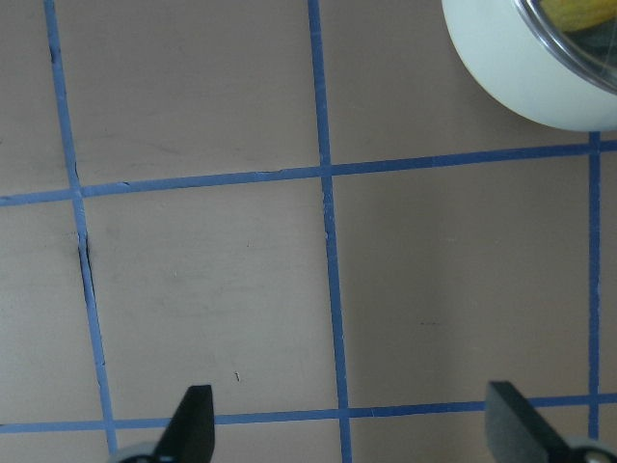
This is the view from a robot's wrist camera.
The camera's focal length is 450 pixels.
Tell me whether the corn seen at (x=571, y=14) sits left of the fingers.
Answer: No.
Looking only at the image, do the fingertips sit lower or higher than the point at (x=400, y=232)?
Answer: Lower.
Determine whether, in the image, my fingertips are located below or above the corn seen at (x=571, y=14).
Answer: Below.
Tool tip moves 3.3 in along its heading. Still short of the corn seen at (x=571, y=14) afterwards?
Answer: Yes.
